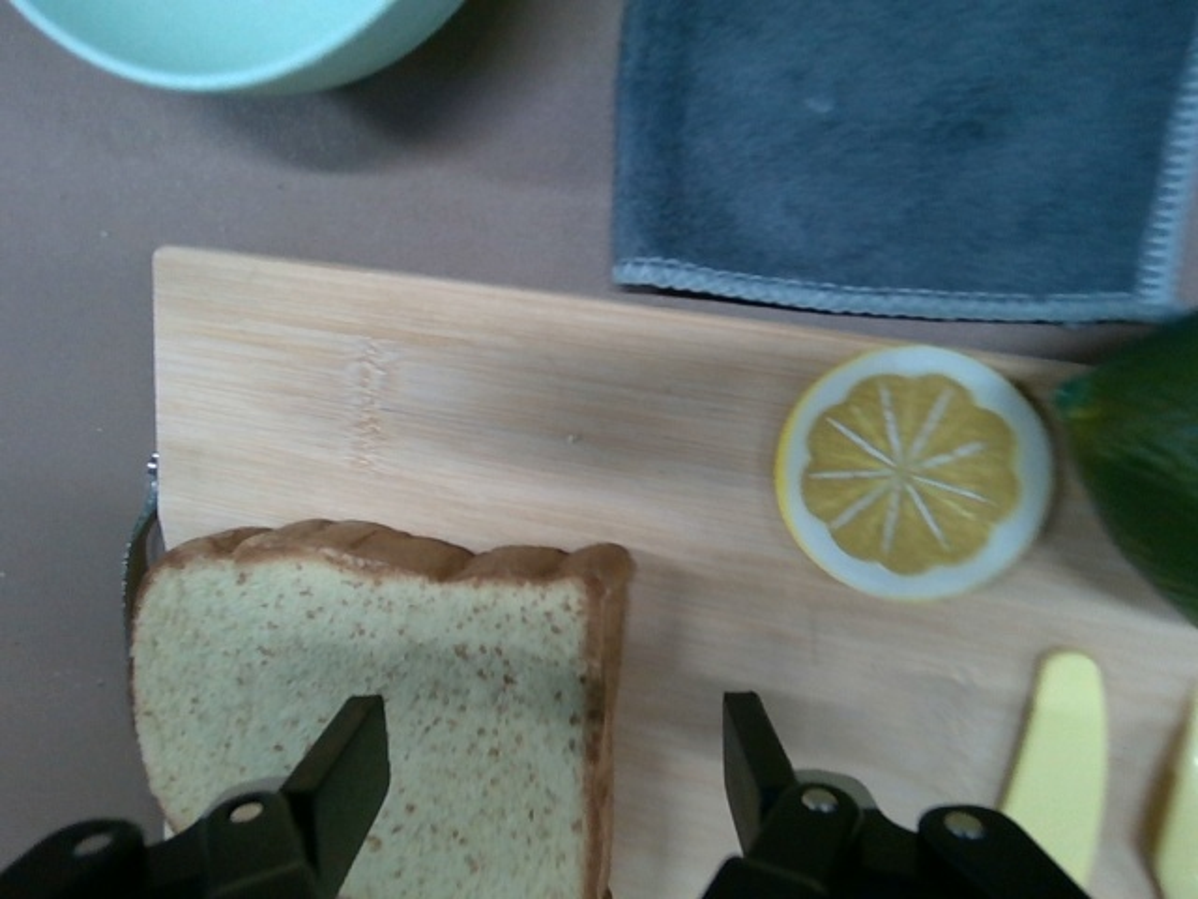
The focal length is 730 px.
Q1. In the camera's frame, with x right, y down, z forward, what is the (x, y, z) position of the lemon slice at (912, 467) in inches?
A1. [2.7, 0.1, 6.4]

